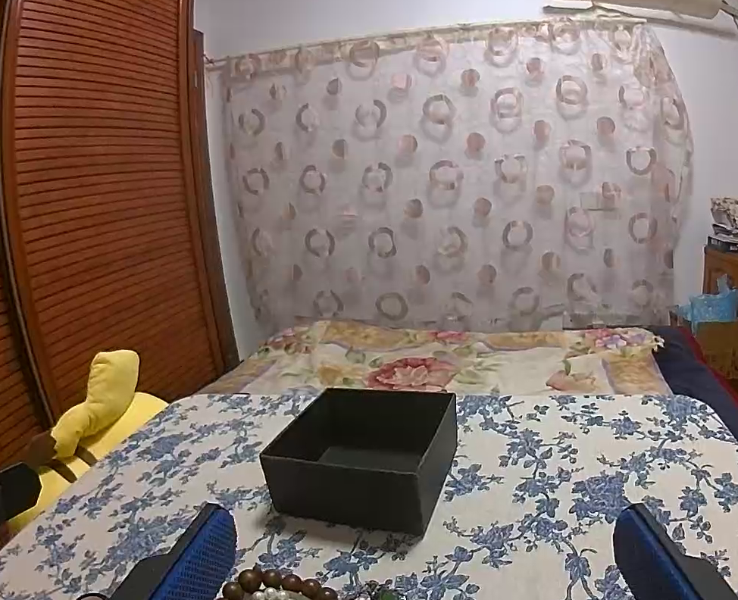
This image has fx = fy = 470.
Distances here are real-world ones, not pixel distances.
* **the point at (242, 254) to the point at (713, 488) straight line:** 2455 mm
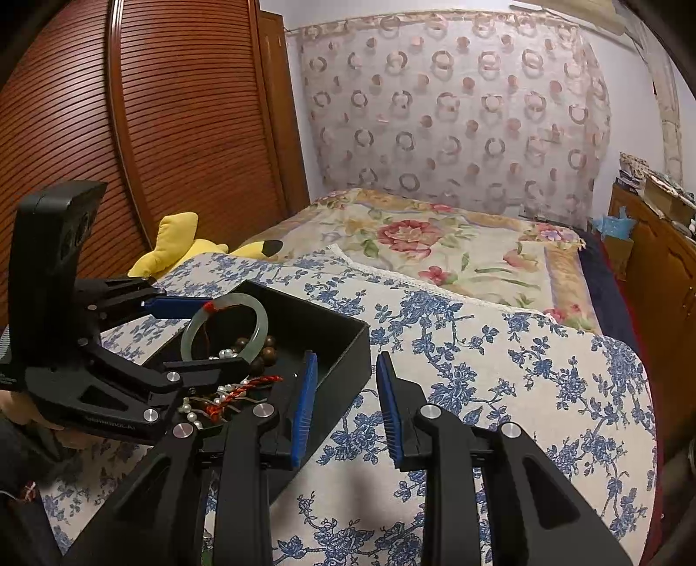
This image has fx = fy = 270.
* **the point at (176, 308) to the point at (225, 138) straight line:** 1028 mm
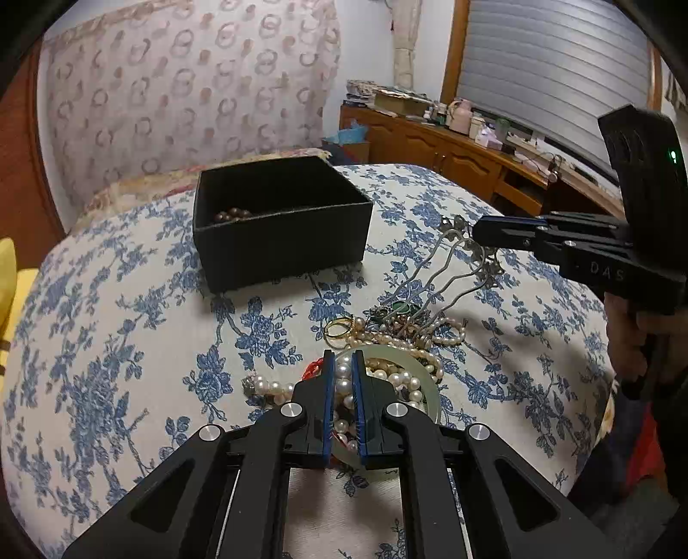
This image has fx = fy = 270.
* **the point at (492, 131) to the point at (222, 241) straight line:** 1697 mm
